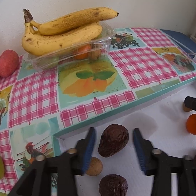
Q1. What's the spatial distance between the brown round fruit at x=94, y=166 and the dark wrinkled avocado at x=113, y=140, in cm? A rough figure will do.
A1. 4 centimetres.

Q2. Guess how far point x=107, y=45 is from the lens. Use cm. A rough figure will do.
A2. 19 centimetres.

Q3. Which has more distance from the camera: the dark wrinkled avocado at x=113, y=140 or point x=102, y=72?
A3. Point x=102, y=72.

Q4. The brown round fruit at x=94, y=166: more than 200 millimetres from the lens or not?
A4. No.

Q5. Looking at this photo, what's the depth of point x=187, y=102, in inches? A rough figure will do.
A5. 5 inches.

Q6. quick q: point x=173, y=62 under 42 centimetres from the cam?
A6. Yes.

